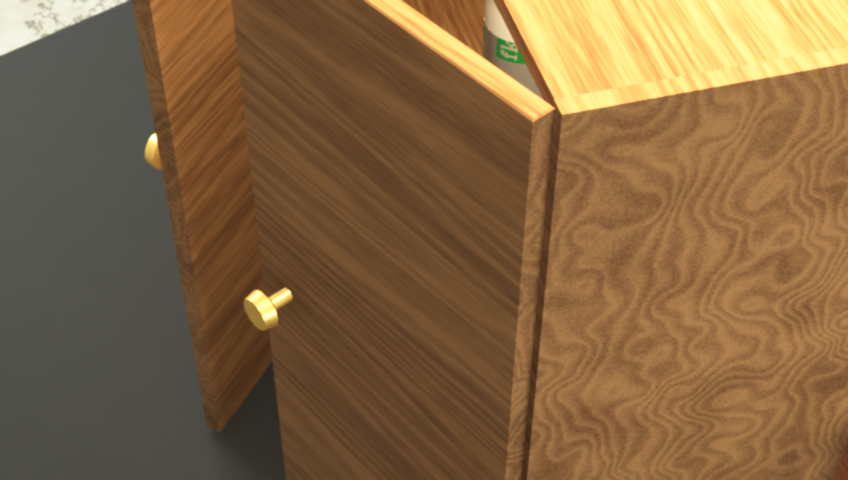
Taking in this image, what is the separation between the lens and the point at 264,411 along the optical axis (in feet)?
4.145

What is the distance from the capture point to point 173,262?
54.60 inches

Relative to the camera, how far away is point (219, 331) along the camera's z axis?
46.15 inches

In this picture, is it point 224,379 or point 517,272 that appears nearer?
point 517,272

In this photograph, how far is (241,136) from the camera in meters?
1.094

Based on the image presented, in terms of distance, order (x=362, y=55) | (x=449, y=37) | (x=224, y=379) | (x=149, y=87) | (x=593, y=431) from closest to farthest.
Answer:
(x=449, y=37), (x=362, y=55), (x=593, y=431), (x=149, y=87), (x=224, y=379)

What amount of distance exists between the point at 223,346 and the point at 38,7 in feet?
6.609

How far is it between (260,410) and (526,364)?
0.533m

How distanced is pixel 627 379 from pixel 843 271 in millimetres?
132

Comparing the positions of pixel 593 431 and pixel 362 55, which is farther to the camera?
pixel 593 431

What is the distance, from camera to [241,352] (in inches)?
48.32

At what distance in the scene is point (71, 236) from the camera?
55.53 inches

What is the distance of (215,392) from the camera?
1205 millimetres

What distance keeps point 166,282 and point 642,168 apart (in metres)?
0.772

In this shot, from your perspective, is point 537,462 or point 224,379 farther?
point 224,379

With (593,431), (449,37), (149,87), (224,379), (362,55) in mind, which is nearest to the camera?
(449,37)

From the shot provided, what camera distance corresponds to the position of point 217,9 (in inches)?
39.21

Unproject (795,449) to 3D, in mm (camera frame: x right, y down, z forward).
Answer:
(234, 132, 909)

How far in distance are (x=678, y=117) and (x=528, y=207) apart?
8.1cm

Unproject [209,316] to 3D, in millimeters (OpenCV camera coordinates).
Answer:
(-171, 61, 1145)

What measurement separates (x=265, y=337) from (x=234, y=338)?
64 millimetres

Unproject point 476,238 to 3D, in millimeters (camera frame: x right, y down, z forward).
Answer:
(27, -1, 732)

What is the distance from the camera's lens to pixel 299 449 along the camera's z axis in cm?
109.7
